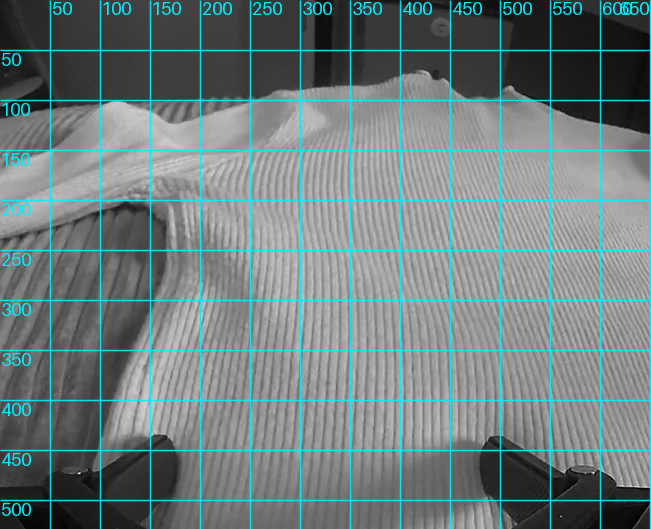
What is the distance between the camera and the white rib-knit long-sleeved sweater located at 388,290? Approximately 20.7 cm.
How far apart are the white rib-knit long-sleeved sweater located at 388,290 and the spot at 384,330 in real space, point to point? Straight line: 2.4 cm.
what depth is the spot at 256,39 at Looks like 153.6 cm.
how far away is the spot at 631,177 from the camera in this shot Roughly 30.8 cm from the viewpoint.
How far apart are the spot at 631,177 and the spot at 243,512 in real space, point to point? About 34.9 cm, straight-line.
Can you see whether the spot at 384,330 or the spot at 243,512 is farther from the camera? The spot at 384,330, by depth.
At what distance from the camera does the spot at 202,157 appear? That's 28.3 cm.
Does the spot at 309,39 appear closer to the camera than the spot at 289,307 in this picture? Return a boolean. false
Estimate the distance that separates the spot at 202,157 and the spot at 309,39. I'd say 117.9 cm.
